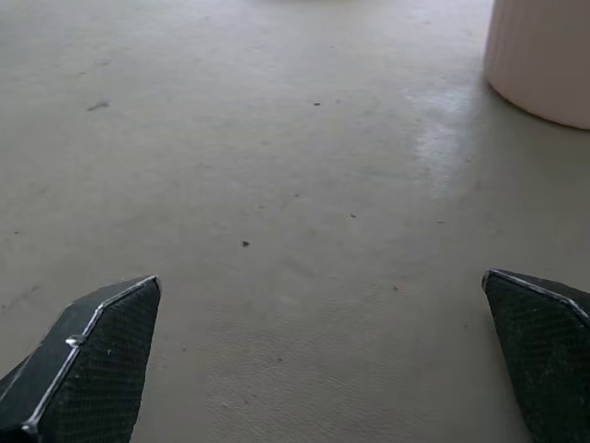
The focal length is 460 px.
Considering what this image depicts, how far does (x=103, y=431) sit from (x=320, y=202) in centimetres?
8.5

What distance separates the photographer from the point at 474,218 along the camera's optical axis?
126 mm

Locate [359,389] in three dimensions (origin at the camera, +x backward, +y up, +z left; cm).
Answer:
(-9.4, -3.5, -1.3)

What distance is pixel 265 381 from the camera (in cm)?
9.7

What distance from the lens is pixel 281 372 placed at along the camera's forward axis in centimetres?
9.8

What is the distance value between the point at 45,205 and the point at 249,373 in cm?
9.1

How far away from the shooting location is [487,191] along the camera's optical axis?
0.133 m

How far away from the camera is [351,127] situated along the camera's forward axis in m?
0.160

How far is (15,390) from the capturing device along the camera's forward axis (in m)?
0.058

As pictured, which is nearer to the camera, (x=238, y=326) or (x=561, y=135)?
(x=238, y=326)

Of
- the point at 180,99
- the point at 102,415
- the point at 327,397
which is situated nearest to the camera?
the point at 102,415

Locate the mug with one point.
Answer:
(580, 41)

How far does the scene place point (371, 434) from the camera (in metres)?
0.088

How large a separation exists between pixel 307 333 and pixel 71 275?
0.066 metres

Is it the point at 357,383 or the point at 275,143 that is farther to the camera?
the point at 275,143

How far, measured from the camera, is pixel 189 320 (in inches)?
4.28

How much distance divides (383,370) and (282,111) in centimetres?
10.5

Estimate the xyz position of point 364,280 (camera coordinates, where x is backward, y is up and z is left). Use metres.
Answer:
(-0.114, -0.015, -0.017)
